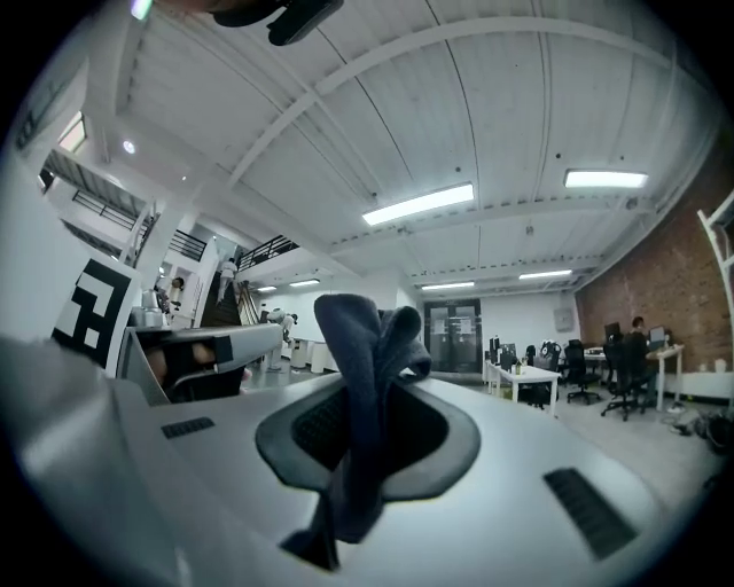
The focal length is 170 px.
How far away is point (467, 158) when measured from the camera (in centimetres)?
140.0

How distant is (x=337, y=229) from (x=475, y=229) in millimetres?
2310

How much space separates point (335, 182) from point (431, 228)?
1.44m

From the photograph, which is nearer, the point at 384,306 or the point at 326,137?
the point at 326,137

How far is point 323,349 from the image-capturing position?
392.4cm

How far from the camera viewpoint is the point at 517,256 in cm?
295.8

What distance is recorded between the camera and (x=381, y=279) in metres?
4.08

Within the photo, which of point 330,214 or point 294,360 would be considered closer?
point 330,214

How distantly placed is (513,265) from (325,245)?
165.55 inches

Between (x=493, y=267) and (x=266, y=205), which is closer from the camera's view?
(x=266, y=205)

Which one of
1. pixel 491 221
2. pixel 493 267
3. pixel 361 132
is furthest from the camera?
pixel 493 267

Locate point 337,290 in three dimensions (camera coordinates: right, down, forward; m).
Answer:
(-0.924, 0.037, 4.635)

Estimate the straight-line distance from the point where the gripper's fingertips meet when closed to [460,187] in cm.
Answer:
178.6

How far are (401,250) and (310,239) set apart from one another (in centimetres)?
176.4

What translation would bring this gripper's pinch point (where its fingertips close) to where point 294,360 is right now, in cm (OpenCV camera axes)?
(-198.2, 178.0, 391.6)

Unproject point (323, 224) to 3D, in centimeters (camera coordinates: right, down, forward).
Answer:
(-80.4, -110.0, 275.0)

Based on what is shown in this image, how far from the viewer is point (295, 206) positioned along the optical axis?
2.36 metres

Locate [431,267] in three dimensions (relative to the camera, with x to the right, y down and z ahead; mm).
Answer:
(1429, -514, 3961)

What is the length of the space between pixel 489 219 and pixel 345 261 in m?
2.93

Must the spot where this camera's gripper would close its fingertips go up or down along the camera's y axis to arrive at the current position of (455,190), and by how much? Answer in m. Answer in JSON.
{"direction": "up", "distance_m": 0.975}

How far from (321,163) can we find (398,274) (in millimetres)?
2811

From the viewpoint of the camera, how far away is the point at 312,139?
1.37 m

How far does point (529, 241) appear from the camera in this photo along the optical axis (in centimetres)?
244.2

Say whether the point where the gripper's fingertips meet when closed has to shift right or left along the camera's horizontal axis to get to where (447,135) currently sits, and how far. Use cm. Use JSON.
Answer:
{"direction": "right", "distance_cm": 72.2}

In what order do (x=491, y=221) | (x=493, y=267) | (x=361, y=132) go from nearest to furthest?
(x=361, y=132), (x=491, y=221), (x=493, y=267)

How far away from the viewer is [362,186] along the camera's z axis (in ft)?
6.42

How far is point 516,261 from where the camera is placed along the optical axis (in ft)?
10.40
